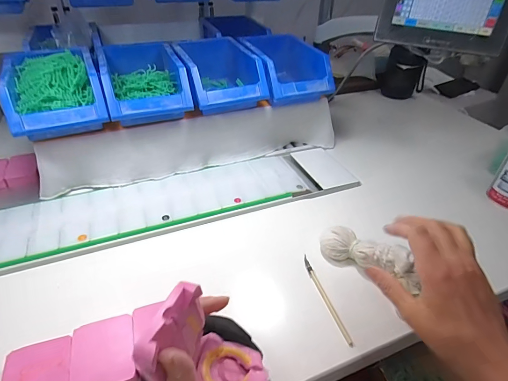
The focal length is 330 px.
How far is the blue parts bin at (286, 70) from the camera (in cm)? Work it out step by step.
Opposite edges: (238, 38), (334, 90)
True span across the view ≈ 21.0 cm
Span in pixels = √((334 - 238)² + (90 - 38)²) = 109 px
Distance from the camera = focal length × true span / span in pixels = 330 × 21.0 / 109 = 63.6 cm
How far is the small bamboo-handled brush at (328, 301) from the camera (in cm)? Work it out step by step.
Opposite edges: (304, 258), (351, 347)
True span across the view ≈ 12.3 cm
Span in pixels = √((351 - 304)² + (347 - 258)²) = 101 px
Distance from the camera = focal length × true span / span in pixels = 330 × 12.3 / 101 = 40.2 cm
